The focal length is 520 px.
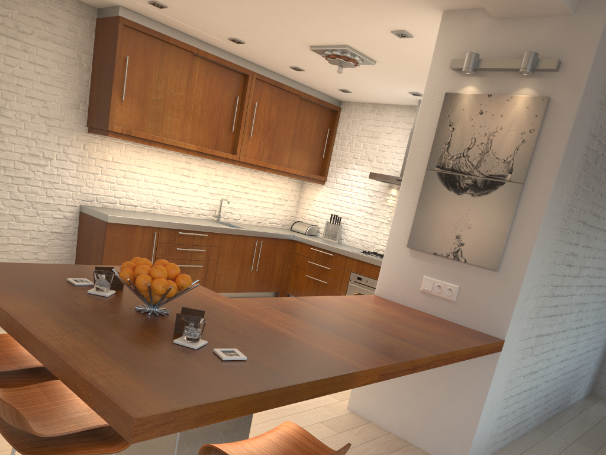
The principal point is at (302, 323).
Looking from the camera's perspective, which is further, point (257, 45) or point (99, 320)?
point (257, 45)

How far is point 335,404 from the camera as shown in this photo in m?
4.04

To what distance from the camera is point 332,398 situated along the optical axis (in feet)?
13.6

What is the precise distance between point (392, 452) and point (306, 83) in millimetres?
5002

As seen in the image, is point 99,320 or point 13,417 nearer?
point 13,417

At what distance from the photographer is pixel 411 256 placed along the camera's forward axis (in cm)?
356

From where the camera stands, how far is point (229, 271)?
6499mm

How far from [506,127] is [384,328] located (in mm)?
1432

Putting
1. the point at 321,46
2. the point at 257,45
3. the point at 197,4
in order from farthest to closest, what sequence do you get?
the point at 257,45
the point at 321,46
the point at 197,4

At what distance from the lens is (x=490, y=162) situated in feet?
10.3

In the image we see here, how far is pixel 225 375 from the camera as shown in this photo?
67.1 inches

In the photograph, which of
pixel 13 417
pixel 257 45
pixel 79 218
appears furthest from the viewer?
pixel 79 218

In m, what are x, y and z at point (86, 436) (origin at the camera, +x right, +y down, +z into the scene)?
(-0.75, 0.39, 1.79)

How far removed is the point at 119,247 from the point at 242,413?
423cm

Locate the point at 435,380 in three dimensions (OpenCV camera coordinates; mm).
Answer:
(895, 380, 3490)

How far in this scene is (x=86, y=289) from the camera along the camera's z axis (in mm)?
2367

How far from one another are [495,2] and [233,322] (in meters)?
2.31

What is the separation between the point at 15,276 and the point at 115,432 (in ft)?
3.26

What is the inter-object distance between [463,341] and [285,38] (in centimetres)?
342

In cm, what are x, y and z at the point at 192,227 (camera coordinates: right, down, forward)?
(-126, -109, 587)

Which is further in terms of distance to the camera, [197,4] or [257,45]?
[257,45]

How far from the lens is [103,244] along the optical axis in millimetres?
5206

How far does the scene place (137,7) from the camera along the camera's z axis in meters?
4.72
